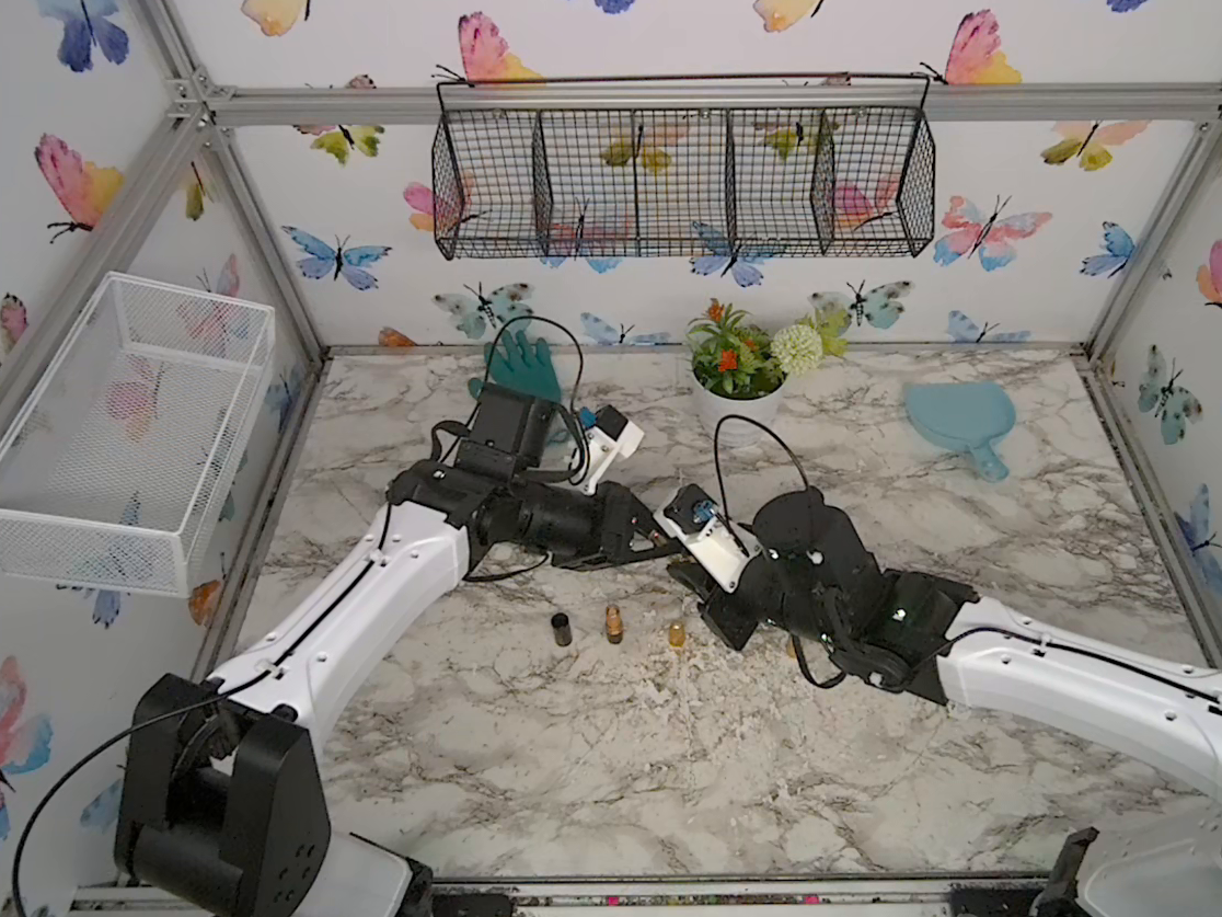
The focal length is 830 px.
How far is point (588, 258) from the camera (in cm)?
116.9
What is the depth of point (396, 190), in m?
1.064
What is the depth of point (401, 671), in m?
0.927
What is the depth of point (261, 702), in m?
0.441
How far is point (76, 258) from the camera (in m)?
0.764
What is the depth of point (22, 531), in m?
0.607
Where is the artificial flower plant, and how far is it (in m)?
(730, 355), 1.003 m
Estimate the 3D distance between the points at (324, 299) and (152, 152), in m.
0.339
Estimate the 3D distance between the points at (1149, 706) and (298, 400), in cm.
114.3
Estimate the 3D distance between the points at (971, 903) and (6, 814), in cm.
85.9
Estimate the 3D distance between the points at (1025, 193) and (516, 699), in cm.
89.2
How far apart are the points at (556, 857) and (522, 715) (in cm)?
14.5
